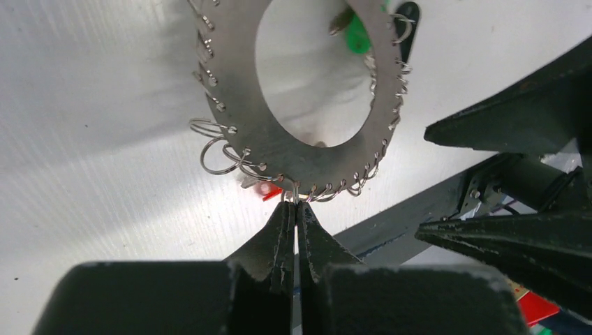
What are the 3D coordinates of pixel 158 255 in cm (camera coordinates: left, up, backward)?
(9.1, -5.5, -19.5)

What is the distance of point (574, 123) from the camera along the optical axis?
131 millimetres

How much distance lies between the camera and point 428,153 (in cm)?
30.8

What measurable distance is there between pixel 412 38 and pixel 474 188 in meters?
0.269

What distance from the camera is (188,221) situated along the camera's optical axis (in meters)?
0.194

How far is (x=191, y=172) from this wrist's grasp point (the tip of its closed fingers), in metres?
0.071

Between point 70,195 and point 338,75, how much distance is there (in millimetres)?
166

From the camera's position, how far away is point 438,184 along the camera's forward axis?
13.97 inches

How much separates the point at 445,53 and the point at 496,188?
0.260 metres

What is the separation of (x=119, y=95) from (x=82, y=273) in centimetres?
13.1

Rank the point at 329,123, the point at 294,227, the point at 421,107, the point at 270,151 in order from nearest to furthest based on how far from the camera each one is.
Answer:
the point at 294,227 → the point at 270,151 → the point at 329,123 → the point at 421,107

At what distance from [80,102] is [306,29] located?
11.9 cm

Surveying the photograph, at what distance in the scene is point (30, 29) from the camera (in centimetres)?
11.4

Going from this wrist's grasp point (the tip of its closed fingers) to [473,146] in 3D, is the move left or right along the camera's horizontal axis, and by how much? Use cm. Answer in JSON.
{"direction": "right", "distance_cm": 9.4}

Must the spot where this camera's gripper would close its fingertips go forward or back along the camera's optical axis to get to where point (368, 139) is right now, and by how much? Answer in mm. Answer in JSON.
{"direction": "forward", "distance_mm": 22}

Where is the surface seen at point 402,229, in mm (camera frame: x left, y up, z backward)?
(-124, -70, -363)

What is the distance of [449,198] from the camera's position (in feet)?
1.277

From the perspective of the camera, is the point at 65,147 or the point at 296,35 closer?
the point at 65,147

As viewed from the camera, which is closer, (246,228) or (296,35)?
(296,35)

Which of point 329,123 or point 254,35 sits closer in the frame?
point 254,35

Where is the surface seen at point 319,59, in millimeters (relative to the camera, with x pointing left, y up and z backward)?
(-12, 68, -185)

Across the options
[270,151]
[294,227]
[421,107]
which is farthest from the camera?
[421,107]

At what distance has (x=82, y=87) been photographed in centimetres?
13.1

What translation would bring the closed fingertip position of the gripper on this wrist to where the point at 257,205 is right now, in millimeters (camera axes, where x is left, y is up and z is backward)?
(28, -7, -69)

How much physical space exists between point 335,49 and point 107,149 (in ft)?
0.457

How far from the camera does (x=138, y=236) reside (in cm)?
18.0

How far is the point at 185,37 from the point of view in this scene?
142 millimetres
